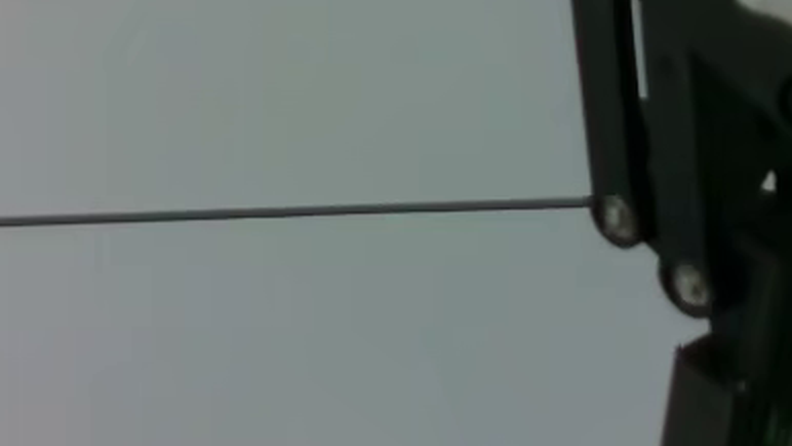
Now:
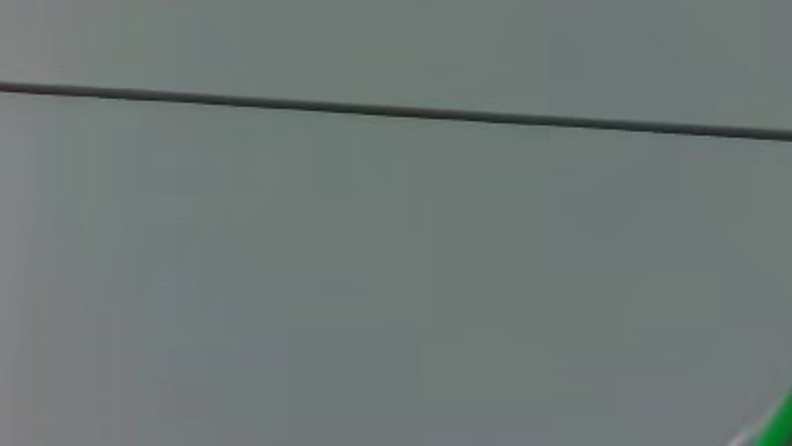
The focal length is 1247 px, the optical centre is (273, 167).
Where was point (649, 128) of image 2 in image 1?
[394, 206]
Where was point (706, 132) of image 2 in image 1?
[447, 204]
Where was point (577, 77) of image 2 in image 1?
[321, 162]
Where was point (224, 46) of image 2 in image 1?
out of view
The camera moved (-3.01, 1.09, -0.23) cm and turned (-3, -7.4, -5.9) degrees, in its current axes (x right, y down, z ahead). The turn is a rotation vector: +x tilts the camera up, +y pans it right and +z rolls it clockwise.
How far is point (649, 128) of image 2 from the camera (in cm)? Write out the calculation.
Match in image 1: (394, 206)
Lens distortion: small
Without the rotation = (394, 206) rotated by (3, 7.4, 5.9) degrees = (558, 162)
Disparity in x = 558 − 649 = -91 px
Pixels from centre = 558 − 273 = 285 px
Depth = (focal length × move right − pixels from centre × move ahead) ÷ disparity = (1247 × (-3.01) − 285 × (-0.23)) ÷ (-91) = (-3753.47 − (-65.55)) ÷ (-91) = -3687.92 ÷ (-91) = 40.5 cm
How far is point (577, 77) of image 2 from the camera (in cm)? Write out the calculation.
Match in image 1: (321, 162)
Lens distortion: small
Without the rotation = (321, 162) rotated by (3, 7.4, 5.9) degrees = (488, 110)
Disparity in x = 488 − 577 = -89 px
Pixels from centre = 488 − 273 = 215 px
Depth = (focal length × move right − pixels from centre × move ahead) ÷ disparity = (1247 × (-3.01) − 215 × (-0.23)) ÷ (-89) = (-3753.47 − (-49.45)) ÷ (-89) = -3704.02 ÷ (-89) = 41.6 cm
